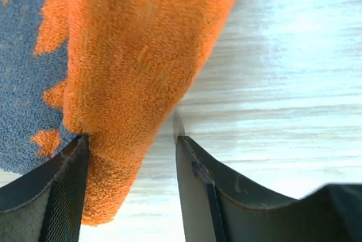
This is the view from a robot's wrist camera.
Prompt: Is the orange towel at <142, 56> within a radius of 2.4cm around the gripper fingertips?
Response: No

